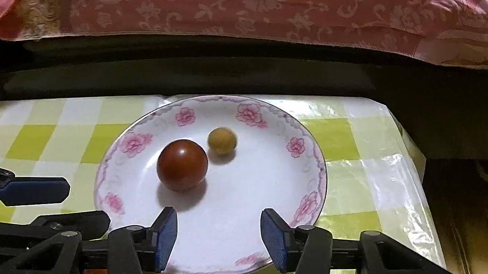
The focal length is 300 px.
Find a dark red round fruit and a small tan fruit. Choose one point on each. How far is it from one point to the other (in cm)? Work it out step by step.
Dark red round fruit: pixel (182, 165), depth ≈ 22.2 cm
Small tan fruit: pixel (221, 139), depth ≈ 26.1 cm
Gap in the image plane ≈ 3.6 cm
Depth gap = 26.1 − 22.2 = 3.9 cm
Total distance = √(gap in the image plane² + depth gap²) = √(3.6² + 3.9²) = 5.3 cm
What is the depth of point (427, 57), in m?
0.279
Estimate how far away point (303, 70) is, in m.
0.318
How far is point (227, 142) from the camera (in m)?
0.261
